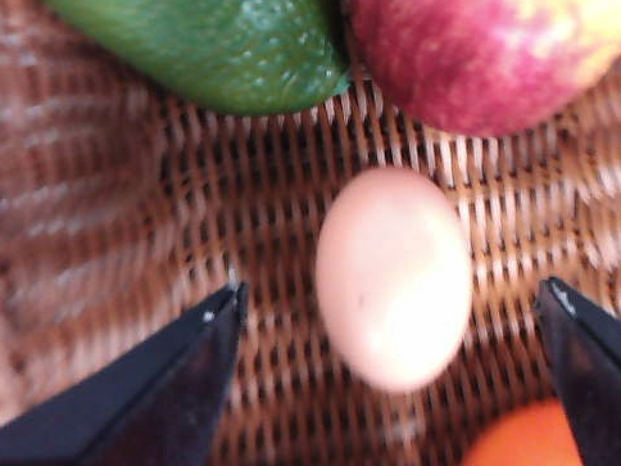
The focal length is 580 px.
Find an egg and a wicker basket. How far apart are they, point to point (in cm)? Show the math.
Egg: at (395, 286), depth ≈ 14.7 cm
Wicker basket: at (121, 195), depth ≈ 16.4 cm
Difference across the image ≈ 8.0 cm
Depth difference = 16.4 − 14.7 = 1.7 cm
Straight-line distance = √(difference across the image² + depth difference²) = √(8.0² + 1.7²) = 8.2 cm
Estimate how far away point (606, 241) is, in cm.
18.5
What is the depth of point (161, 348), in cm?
9.5
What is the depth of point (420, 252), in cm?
14.9
